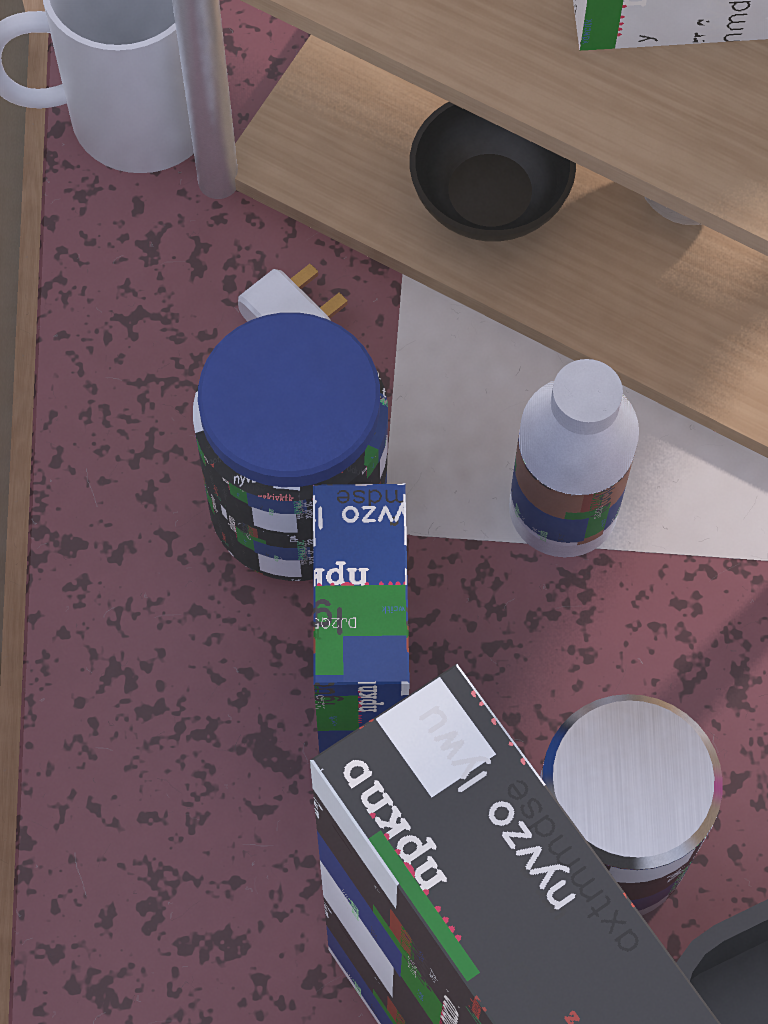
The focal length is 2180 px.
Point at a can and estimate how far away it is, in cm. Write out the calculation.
Pixel: (637, 789)
Edges: (586, 705), (695, 854)
Span in the image = √((695 - 586)² + (854 - 705)²) = 185 px
Real span ≈ 7.5 cm
Depth = focal length × real span / span in the image = 2180 × 7.5 / 185 = 88.4 cm
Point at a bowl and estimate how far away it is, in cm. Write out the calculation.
Pixel: (486, 176)
Edges: (411, 147), (552, 215)
Span in the image = √((552 - 411)² + (215 - 147)²) = 157 px
Real span ≈ 7.9 cm
Depth = focal length × real span / span in the image = 2180 × 7.9 / 157 = 109.7 cm
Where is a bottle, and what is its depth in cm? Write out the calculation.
Pixel: (573, 460)
Edges: (517, 443), (629, 471)
Span in the image = √((629 - 517)² + (471 - 443)²) = 115 px
Real span ≈ 5.2 cm
Depth = focal length × real span / span in the image = 2180 × 5.2 / 115 = 98.6 cm
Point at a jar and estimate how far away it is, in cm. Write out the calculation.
Pixel: (285, 434)
Edges: (198, 446), (387, 446)
Span in the image = 387 - 198 = 189 px
Real span ≈ 8.3 cm
Depth = focal length × real span / span in the image = 2180 × 8.3 / 189 = 95.7 cm
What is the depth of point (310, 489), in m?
0.942
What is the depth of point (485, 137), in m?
1.111
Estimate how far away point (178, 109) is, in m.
1.086
